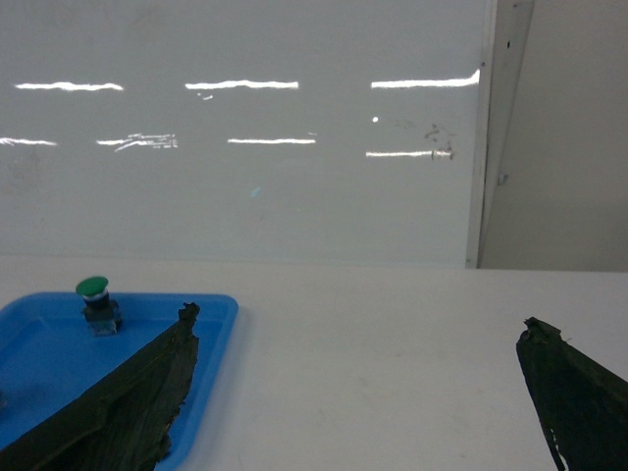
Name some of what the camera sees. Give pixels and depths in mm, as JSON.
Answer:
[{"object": "tray", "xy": [39, 343], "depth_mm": 509}]

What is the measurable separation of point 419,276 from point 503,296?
126mm

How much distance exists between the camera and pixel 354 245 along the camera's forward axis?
67.4 centimetres

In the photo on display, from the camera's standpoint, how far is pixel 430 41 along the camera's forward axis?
58.4 cm

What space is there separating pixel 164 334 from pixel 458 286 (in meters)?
0.57

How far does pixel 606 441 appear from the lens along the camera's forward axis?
74mm

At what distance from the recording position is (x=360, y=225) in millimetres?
665

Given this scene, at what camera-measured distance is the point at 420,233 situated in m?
0.66

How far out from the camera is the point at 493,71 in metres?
0.59

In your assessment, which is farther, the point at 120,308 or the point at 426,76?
the point at 426,76

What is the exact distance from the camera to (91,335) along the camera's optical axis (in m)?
0.52

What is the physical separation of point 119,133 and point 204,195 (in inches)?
6.89

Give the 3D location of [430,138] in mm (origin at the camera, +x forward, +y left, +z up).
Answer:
(622, -177, 167)

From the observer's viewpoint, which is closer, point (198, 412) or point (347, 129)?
point (198, 412)

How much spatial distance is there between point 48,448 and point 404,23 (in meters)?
0.65

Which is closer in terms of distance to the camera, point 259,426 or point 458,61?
point 259,426

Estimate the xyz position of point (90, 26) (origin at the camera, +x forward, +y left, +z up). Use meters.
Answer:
(0.623, 0.361, 0.345)

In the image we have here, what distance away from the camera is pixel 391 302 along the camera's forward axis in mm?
573
